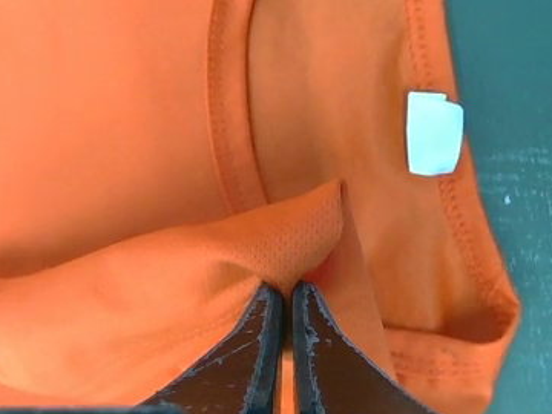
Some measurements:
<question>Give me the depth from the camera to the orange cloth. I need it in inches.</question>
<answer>8.6</answer>
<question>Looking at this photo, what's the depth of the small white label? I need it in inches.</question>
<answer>7.7</answer>
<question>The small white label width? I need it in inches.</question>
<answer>0.7</answer>
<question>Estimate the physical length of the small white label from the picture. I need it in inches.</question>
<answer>1.1</answer>
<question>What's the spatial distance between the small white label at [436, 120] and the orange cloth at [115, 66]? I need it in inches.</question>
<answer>4.6</answer>
